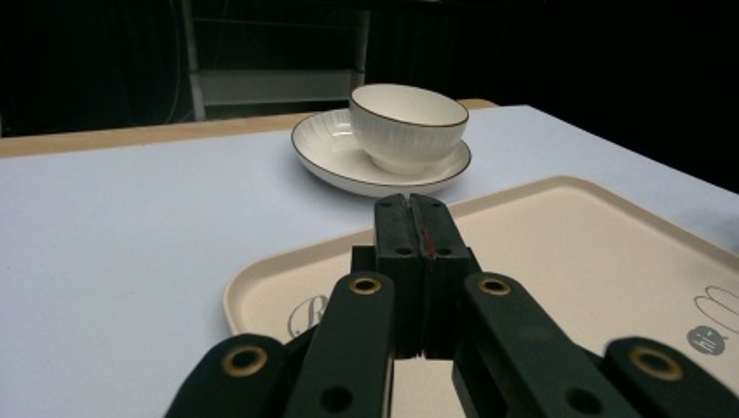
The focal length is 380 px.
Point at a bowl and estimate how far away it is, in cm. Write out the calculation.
Location: (391, 128)
Edge pixels: (352, 128), (464, 128)
Apparent size = 464 - 352 = 112 px
Actual size ≈ 10.0 cm
Distance from the camera = focal length * actual size / apparent size = 380 * 10.0 / 112 = 33.9 cm
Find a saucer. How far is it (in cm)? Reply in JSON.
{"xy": [335, 159], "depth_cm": 39.2}
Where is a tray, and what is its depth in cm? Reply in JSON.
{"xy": [623, 274], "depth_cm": 29.5}
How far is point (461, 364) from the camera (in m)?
0.08
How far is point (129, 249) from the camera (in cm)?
26.2
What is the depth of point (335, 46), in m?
1.75
